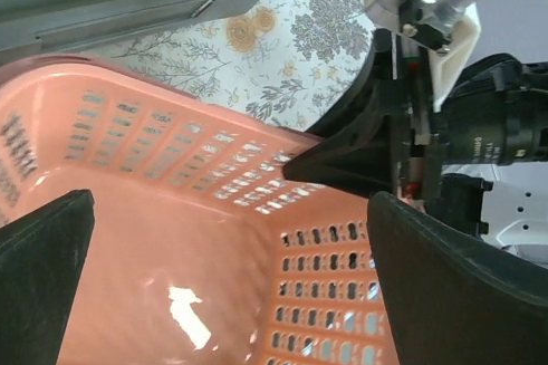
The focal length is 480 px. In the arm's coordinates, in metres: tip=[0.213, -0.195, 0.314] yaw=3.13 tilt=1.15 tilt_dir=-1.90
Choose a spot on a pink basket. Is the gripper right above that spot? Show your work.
Pink basket: pixel (227, 311)
Spot straight below the gripper: (22, 213)
Offset right in the image ≈ 0.166 m
Offset up in the image ≈ -0.084 m
Image right, in the arm's axes = (cos(yaw), sin(yaw)) = (cos(3.13), sin(3.13)) = (-1.000, 0.012)
Image up, in the arm's axes = (-sin(yaw), cos(yaw)) = (-0.012, -1.000)
Move = offset right · image right + offset up · image up = 0.166 · (-1.000, 0.012) + (-0.084) · (-0.012, -1.000) = (-0.165, 0.086) m
Goal = tip + move = (0.213, -0.195) + (-0.165, 0.086) = (0.048, -0.109) m
Length of the move = √((-0.165)² + 0.086²) = 0.186 m
Lined up (within 0.02 m)? 0.186 ≥ 0.02, so no
